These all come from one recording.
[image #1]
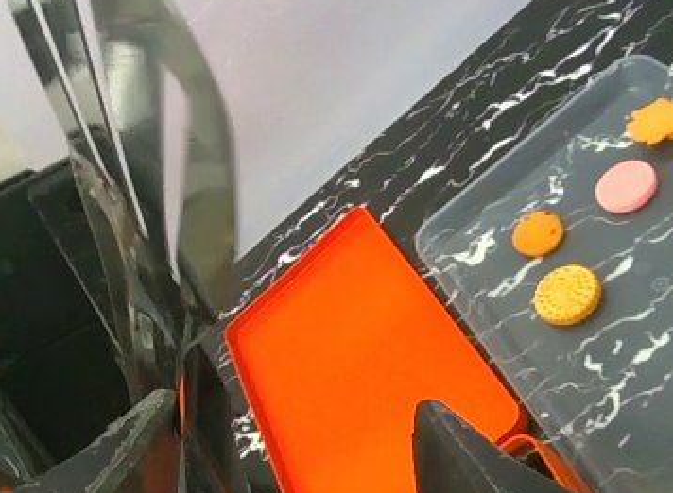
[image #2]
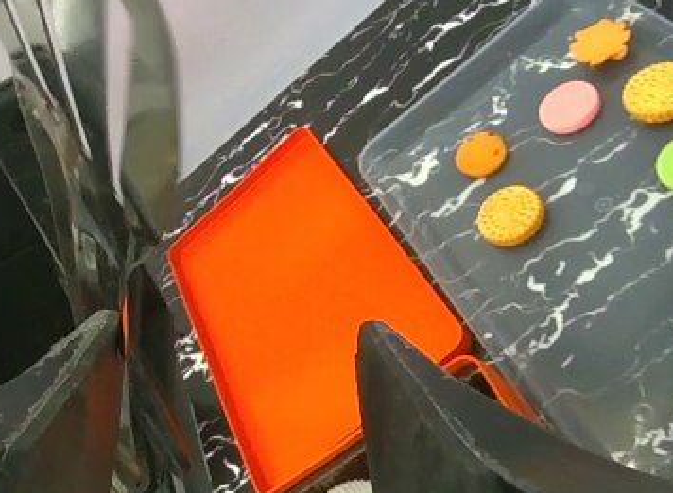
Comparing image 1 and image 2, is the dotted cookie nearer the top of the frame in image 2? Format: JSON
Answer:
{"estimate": "yes"}
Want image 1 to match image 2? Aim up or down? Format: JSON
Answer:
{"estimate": "down"}
